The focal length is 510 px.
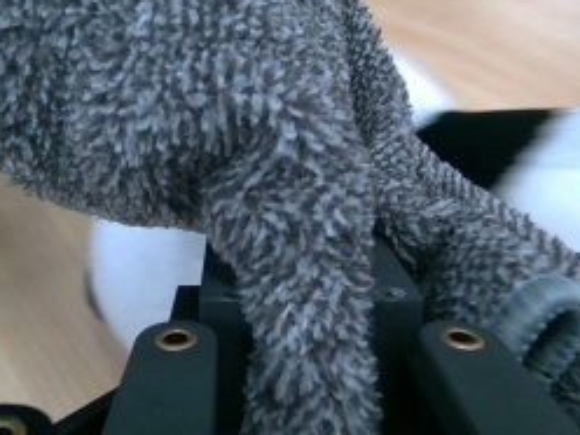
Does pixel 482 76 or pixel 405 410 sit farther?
pixel 482 76

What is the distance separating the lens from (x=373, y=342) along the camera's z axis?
79 millimetres

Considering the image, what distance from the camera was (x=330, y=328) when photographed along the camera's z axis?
0.243ft

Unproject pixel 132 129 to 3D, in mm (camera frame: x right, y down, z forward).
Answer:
(-25, -14, 80)

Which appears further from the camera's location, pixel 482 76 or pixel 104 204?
pixel 482 76

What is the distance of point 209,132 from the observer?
3.14 inches

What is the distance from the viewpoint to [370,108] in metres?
0.118

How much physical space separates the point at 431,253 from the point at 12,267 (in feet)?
0.700

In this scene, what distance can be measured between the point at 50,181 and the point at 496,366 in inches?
2.98

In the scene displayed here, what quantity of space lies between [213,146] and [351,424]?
46 millimetres

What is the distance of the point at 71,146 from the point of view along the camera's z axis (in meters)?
0.082

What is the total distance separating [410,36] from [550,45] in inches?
3.08

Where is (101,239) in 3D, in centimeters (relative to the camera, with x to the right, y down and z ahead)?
(-8.8, 1.0, 23.0)

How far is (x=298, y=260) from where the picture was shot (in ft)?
0.252

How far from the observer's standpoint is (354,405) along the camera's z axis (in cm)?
7.1

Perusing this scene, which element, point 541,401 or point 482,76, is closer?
point 541,401

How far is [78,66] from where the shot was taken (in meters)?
0.079

